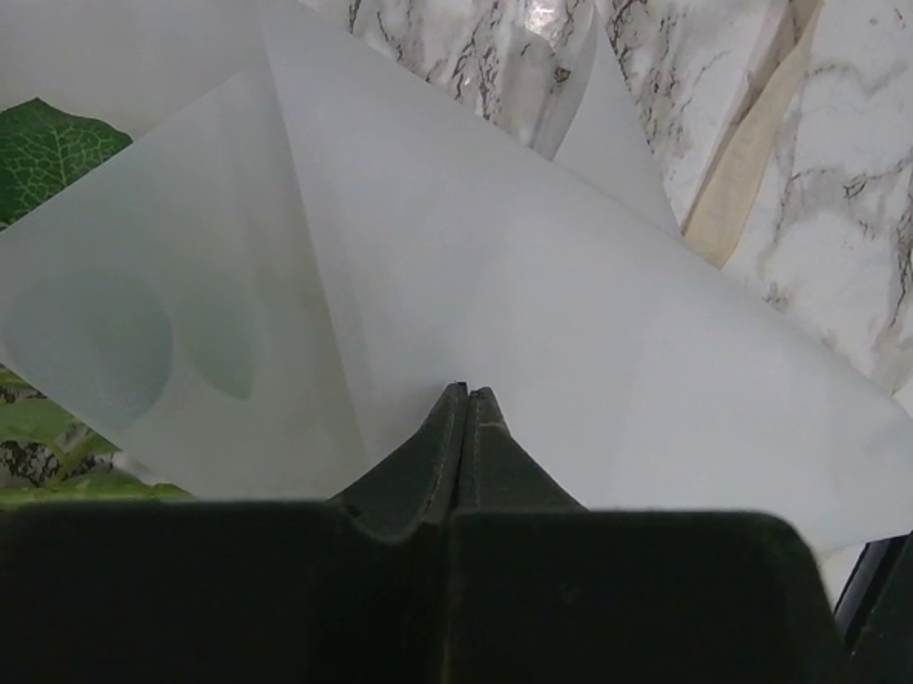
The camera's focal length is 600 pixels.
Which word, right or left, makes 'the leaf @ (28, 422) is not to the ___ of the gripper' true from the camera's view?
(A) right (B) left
A
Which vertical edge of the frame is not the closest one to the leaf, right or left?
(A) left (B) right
B
